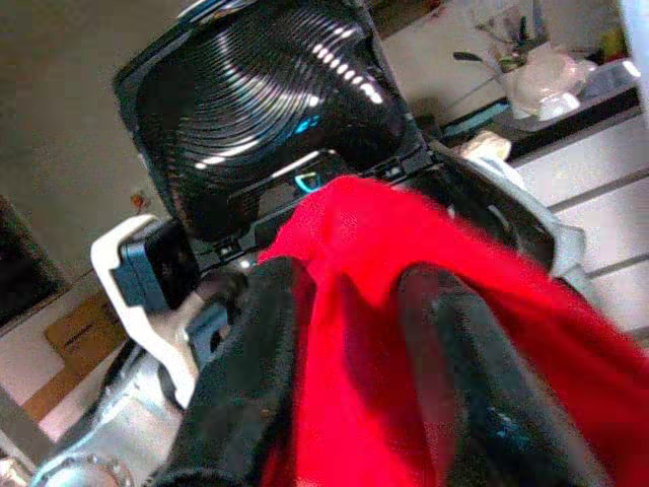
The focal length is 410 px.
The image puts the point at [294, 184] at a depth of 73.1 centimeters.
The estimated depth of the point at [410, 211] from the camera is 10.0 centimeters.
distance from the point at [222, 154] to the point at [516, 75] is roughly 75.9 centimeters
